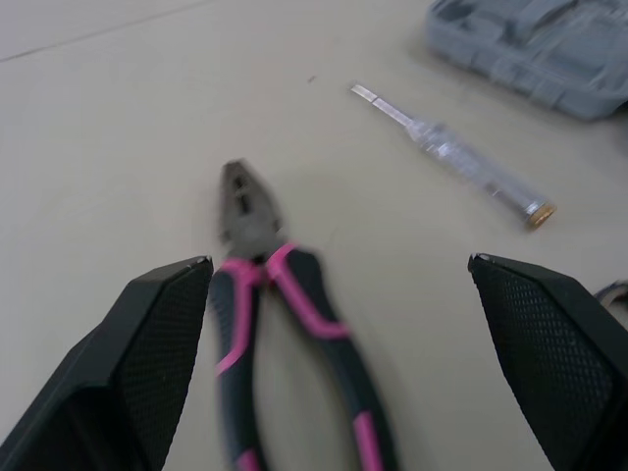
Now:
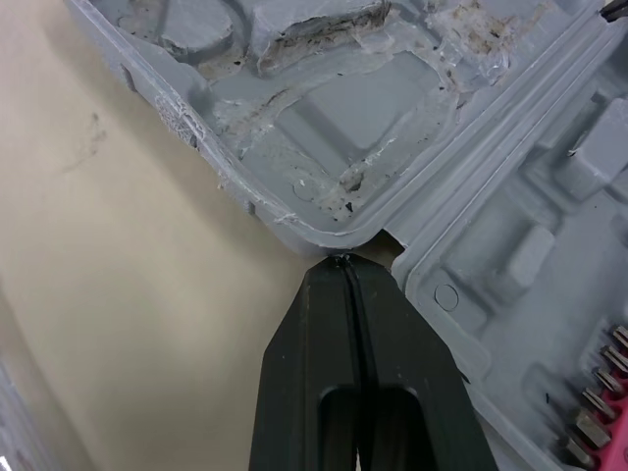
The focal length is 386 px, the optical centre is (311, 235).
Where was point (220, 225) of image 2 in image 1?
[567, 129]
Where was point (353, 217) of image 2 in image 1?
out of view
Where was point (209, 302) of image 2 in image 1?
[578, 161]
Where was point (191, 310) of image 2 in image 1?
[570, 166]
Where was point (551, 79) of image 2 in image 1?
out of view
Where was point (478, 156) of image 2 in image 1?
out of view
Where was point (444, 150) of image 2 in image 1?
out of view
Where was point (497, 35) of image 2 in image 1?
out of view
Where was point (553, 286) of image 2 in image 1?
out of view
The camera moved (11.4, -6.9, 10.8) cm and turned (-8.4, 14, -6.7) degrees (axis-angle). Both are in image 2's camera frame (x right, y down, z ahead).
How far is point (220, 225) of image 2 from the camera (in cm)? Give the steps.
Match in image 1: (567, 129)
Lens distortion: small
Corrected for the turn = (567, 129) rotated by (8.4, -14, 6.7) degrees = (468, 106)
Shift in x = 468 - 220 = 248 px
Pixels from centre = 468 - 311 = 157 px
Depth = (focal length * move right - pixels from centre * move ahead) / shift = (386 * 11.4 - 157 * 10.8) / 248 = (4400.4 - 1695.6) / 248 = 2704.8 / 248 = 10.9 cm
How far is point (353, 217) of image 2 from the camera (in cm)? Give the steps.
Match in image 1: out of view, so can't triangulate
Depth by eye ≈ 9.9 cm
